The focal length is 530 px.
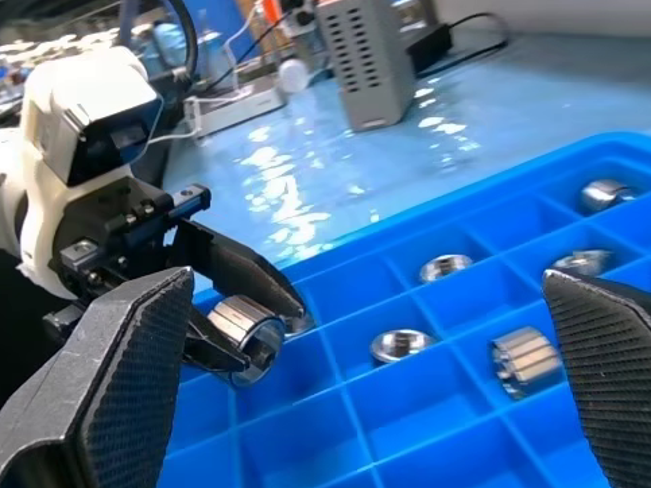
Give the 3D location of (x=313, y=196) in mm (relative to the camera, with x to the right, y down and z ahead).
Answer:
(-13, -51, 563)

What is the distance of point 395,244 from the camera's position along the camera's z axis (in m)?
0.327

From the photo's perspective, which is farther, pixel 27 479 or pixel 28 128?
pixel 28 128

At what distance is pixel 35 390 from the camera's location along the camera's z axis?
6.3 centimetres

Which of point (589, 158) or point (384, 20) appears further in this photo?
point (384, 20)

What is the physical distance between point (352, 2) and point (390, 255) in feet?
1.406

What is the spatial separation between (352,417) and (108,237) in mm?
130

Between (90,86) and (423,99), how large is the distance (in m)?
0.606

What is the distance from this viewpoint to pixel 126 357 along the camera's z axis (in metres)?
0.070

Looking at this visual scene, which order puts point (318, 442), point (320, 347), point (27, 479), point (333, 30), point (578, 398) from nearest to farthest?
point (27, 479) < point (578, 398) < point (318, 442) < point (320, 347) < point (333, 30)

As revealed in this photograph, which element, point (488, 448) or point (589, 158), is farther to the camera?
point (589, 158)

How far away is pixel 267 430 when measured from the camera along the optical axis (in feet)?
0.787

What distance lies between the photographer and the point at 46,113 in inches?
8.06

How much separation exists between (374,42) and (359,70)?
0.136ft

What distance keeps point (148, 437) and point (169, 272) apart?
31mm

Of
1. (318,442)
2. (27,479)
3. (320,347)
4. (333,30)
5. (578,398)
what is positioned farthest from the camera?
(333,30)

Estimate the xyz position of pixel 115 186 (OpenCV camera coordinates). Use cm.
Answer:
(-9.6, -2.6, 23.7)

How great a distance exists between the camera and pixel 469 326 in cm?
29.1

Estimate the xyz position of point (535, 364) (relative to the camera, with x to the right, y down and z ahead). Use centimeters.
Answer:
(9.0, 5.1, 22.9)

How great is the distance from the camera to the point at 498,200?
335 millimetres

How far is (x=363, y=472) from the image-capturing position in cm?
19.7

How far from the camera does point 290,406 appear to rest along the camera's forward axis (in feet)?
0.789

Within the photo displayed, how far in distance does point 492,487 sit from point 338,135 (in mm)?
577
